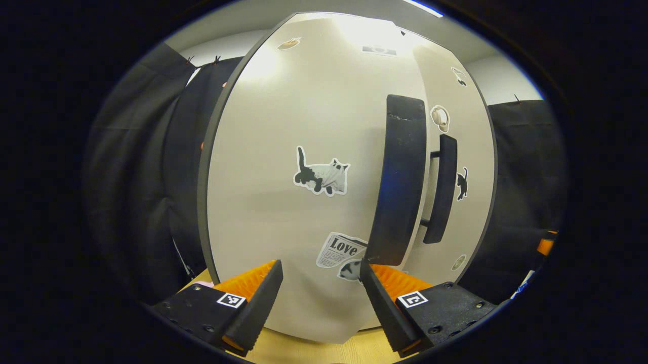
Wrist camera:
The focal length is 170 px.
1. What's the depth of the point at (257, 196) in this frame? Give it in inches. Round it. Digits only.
6
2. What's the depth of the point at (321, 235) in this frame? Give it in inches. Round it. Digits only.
6
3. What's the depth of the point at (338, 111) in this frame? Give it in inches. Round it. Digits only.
5
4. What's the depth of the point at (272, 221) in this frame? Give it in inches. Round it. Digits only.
6
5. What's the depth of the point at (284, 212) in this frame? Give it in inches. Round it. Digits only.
6
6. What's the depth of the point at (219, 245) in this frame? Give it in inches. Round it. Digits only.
6
